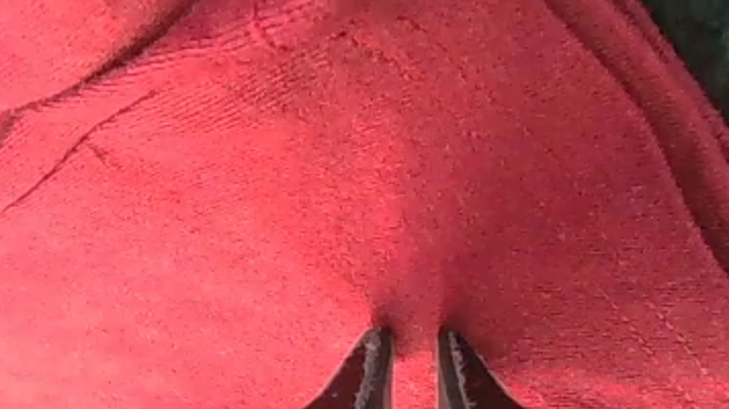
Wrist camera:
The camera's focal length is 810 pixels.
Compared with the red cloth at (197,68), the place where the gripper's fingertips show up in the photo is lower.
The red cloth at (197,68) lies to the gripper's left.
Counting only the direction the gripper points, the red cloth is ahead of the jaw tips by 6 mm.
